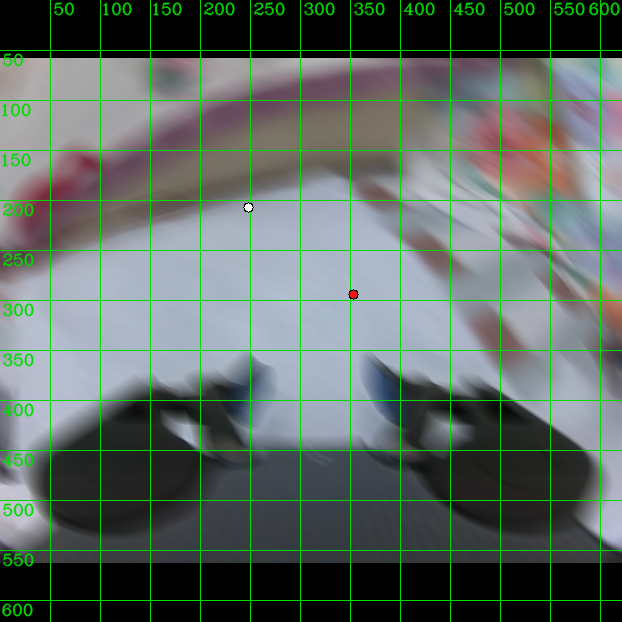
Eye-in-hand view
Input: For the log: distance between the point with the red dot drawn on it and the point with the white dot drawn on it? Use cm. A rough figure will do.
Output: 19 centimetres.
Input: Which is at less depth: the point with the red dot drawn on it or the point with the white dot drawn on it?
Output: The point with the red dot drawn on it.
